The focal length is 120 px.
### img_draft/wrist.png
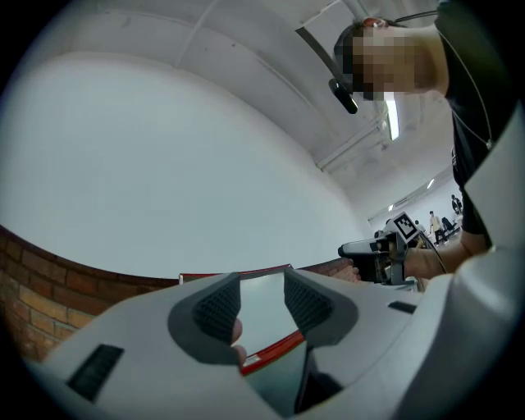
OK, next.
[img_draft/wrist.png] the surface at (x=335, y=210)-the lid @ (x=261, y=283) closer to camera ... lid @ (x=261, y=283)
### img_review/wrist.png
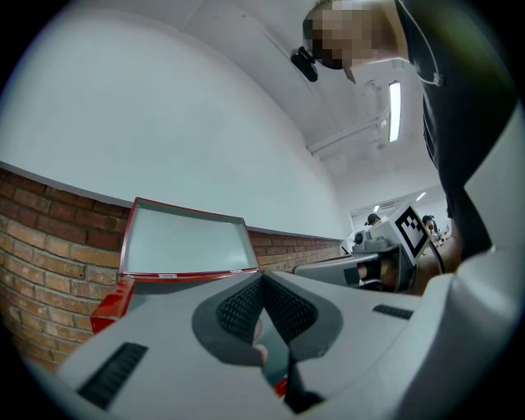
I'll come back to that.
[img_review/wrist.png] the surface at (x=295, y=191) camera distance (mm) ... 1012
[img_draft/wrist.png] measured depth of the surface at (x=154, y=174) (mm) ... 288
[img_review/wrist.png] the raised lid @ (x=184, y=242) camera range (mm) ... 303
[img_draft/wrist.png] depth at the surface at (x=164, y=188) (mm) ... 295
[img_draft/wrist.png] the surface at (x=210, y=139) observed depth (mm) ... 513
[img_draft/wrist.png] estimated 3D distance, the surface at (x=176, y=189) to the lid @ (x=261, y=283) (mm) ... 374
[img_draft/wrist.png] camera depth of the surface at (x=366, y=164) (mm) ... 2726
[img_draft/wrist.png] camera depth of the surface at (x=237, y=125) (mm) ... 759
